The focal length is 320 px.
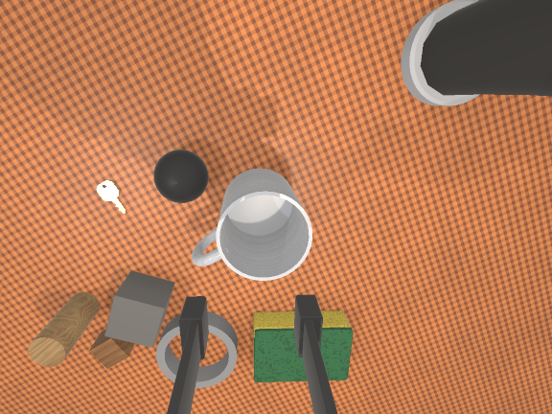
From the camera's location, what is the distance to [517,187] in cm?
36.9

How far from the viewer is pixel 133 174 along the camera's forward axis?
0.323 m

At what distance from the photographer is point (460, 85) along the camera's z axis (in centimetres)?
26.7

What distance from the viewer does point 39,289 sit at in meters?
0.351

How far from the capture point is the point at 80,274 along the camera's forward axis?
350 mm

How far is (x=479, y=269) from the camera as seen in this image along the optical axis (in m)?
0.398

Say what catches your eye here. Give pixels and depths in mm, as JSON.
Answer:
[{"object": "cube", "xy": [139, 309], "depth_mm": 313}, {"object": "mug", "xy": [259, 228], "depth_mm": 350}, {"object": "ball", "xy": [180, 176], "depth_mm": 277}, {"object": "sponge", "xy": [283, 348], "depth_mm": 361}, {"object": "cylinder", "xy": [64, 330], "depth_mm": 301}, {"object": "key", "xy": [110, 194], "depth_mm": 323}]

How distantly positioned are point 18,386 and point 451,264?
56.7cm

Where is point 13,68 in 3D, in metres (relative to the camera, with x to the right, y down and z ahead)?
(-0.246, -0.130, 0.282)

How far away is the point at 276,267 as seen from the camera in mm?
279

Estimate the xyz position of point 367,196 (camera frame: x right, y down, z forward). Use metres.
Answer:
(0.100, -0.011, 0.355)

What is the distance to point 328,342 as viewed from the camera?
36.4 cm
